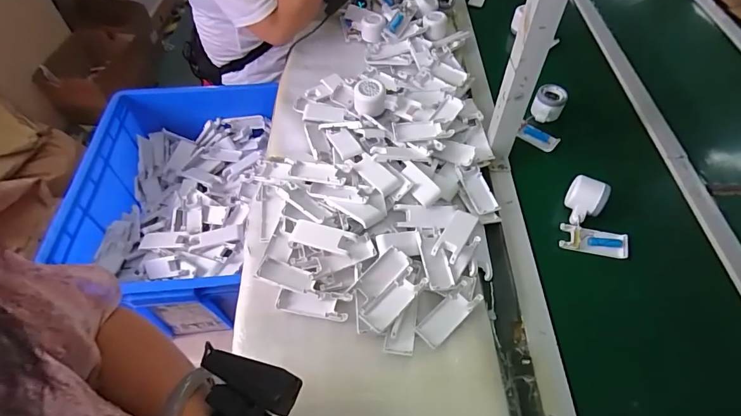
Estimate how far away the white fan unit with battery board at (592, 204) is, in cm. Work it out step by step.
Edge pixels: (591, 177), (591, 254)
Physical span: about 12.6 cm
Span in the image = 254 - 177 = 77 px
Focal length: about 400 px
Depth = focal length * physical span / span in the image = 400 * 12.6 / 77 = 65.5 cm
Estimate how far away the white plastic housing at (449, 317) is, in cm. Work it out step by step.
Edge pixels: (478, 284), (423, 340)
Physical span: about 10.9 cm
Span in the image = sqrt((478 - 423)^2 + (340 - 284)^2) = 78 px
Depth = focal length * physical span / span in the image = 400 * 10.9 / 78 = 55.9 cm
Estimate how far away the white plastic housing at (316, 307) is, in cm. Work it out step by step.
Edge pixels: (276, 301), (347, 313)
Physical span: about 10.4 cm
Span in the image = sqrt((347 - 276)^2 + (313 - 301)^2) = 72 px
Depth = focal length * physical span / span in the image = 400 * 10.4 / 72 = 57.8 cm
